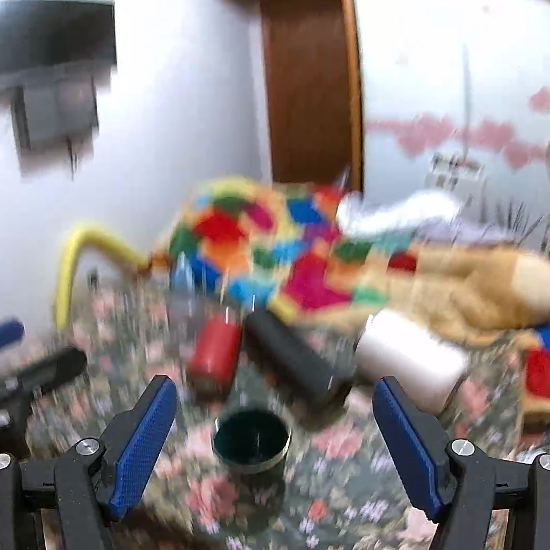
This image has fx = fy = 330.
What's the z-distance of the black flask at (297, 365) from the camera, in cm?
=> The black flask at (297, 365) sits about 38.6 centimetres away.
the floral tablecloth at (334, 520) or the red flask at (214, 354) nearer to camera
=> The floral tablecloth is nearer the lens.
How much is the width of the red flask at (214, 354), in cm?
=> It's about 6.3 centimetres across.
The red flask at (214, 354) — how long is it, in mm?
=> It's 129 millimetres long.
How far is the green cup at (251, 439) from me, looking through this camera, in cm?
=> Roughly 31.4 centimetres from the viewpoint.
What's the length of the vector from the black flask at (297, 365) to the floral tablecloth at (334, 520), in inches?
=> Approximately 7.4 inches.
